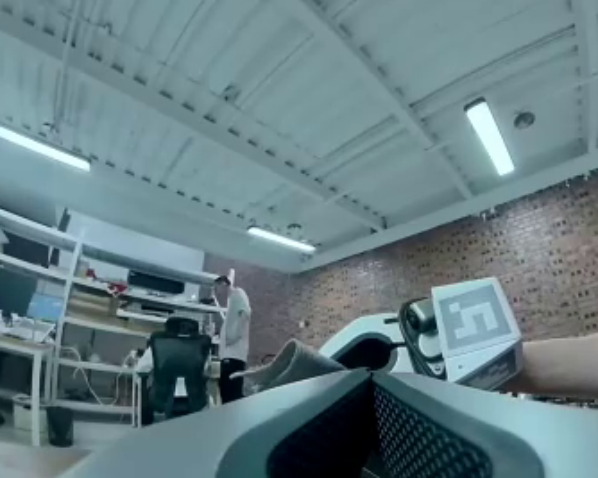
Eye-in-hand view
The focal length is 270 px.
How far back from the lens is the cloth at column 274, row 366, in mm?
Roughly 216 millimetres.
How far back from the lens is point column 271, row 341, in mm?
Roughly 5531 millimetres.
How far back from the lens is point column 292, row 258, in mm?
Roughly 5668 millimetres.
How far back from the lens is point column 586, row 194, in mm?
Roughly 2039 millimetres.
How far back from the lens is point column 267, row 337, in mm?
Roughly 5597 millimetres.
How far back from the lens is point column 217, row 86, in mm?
Roughly 2381 millimetres.
